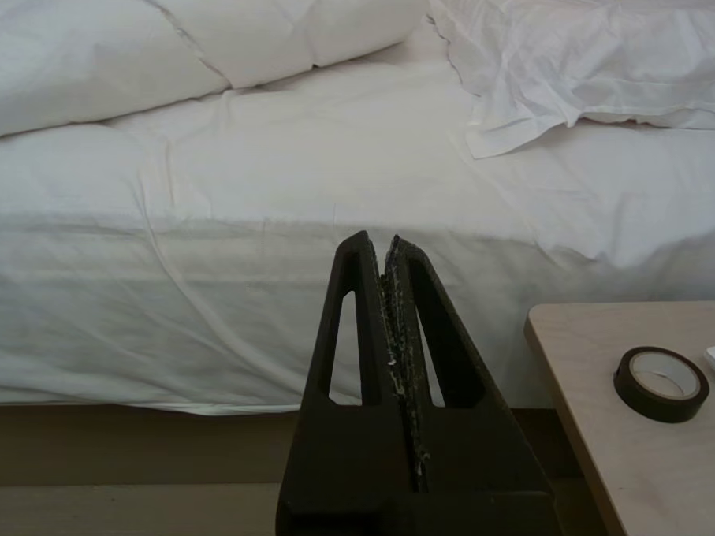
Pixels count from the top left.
Question: Where along the depth axis is point (683, 180), counting from the camera?
Answer: Approximately 47.7 centimetres.

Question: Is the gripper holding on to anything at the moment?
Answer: No, it looks empty.

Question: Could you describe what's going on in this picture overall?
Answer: A black two-fingered gripper points toward a bed covered in white sheets, with rumpled white bedding and a pillow on top. To the right is a light wooden table with a roll of dark tape on it, and part of a white object shows at the edge of the photo.

Question: which of the light wooden bedside table @ (668, 478) and the dark tape roll @ (661, 382) does the camera see from farther away
Answer: The dark tape roll.

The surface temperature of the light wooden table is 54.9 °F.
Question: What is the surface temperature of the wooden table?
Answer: The wooden table's surface temperature is 54.9 °F.

Question: Point (399, 63) and point (4, 389): which of them is farther from the lens?
Answer: Point (399, 63).

